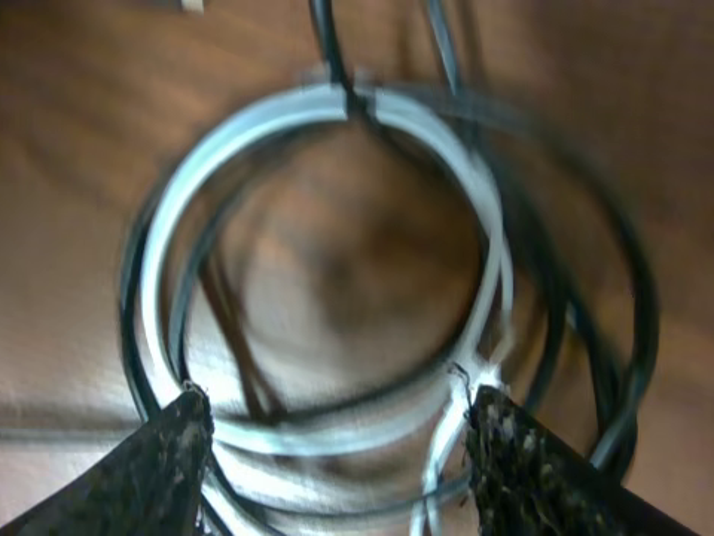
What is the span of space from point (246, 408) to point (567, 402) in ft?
0.328

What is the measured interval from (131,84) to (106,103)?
0.010 metres

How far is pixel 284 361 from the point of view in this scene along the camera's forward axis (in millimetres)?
152

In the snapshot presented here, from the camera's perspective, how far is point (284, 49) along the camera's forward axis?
0.486ft

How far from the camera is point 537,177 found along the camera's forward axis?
14.9cm

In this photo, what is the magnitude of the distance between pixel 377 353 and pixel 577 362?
61 mm

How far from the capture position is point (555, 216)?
14.9cm

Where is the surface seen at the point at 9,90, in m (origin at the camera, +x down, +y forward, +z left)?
(-0.058, 0.149, 0.113)

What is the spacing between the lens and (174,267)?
0.495 ft

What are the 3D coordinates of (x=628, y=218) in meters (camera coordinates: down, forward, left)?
(-0.015, 0.149, -0.081)

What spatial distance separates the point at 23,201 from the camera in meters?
0.150

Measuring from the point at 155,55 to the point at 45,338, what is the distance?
98mm

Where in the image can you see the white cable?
(304, 109)

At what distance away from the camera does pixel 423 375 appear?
151 millimetres

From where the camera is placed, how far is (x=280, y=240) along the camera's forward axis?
150 mm
